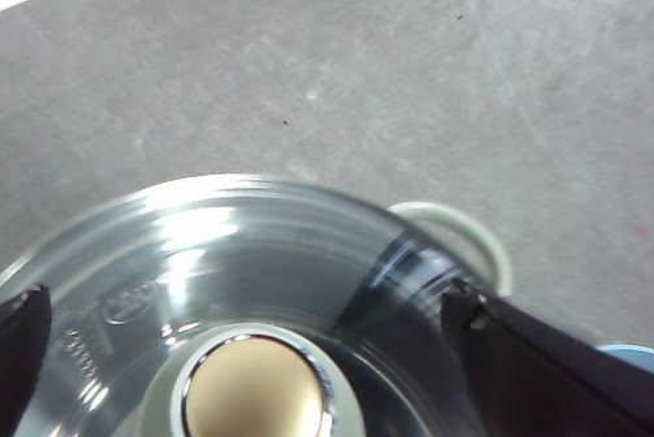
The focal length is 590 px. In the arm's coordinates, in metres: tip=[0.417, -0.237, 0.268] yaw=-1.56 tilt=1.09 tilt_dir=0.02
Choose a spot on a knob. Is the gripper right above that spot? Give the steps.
Knob: at (253, 408)
Going straight down, the gripper lands at: (258, 425)
Gap right in the image ~ -0.001 m
Gap up in the image ~ 0.004 m
Image right, in the arm's axes = (cos(yaw), sin(yaw)) = (cos(-1.56), sin(-1.56)) = (0.011, -1.000)
Image up, in the arm's axes = (-sin(yaw), cos(yaw)) = (1.000, 0.011)
Move = gap right * image right + gap up * image up = -0.001 * (0.011, -1.000) + 0.004 * (1.000, 0.011) = (0.004, 0.001) m
Goal = tip + move = (0.417, -0.237) + (0.004, 0.001) = (0.421, -0.236) m
Distance to move = sqrt(0.004**2 + 0.001**2) = 0.004 m
Lined up (within 0.02 m)? 0.004 < 0.02, so yes
